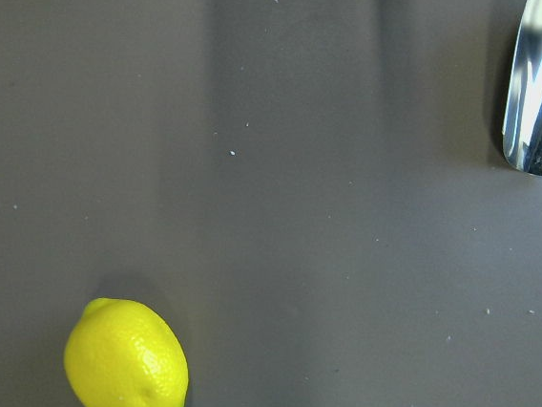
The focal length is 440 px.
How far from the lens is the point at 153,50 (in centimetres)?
33.2

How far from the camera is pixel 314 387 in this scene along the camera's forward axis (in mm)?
307

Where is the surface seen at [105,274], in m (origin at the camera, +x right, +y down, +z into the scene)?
(-0.121, 0.052, 0.321)

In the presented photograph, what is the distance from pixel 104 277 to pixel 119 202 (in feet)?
0.183

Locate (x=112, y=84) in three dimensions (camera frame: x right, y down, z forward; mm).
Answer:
(-121, -90, 331)

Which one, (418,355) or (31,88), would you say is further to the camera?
(31,88)

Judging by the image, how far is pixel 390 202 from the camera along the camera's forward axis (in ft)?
1.028

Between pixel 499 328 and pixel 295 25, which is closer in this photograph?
pixel 499 328

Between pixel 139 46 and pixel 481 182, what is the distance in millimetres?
270

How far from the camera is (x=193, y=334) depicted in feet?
1.032

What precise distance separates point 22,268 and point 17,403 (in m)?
0.096

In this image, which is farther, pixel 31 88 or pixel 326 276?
pixel 31 88

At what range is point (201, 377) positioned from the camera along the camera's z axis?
31.2cm

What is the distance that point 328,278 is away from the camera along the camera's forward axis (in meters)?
0.312

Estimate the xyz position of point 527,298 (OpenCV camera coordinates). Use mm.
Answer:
(175, 65, 304)

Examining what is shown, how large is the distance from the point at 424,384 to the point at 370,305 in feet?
0.206

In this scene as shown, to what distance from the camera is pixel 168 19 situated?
33.3 cm

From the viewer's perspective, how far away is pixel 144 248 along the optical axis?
32.1 cm

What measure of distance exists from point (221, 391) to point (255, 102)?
20.7 centimetres

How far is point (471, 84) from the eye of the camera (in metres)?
0.317

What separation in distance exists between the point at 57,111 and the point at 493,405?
14.76 inches
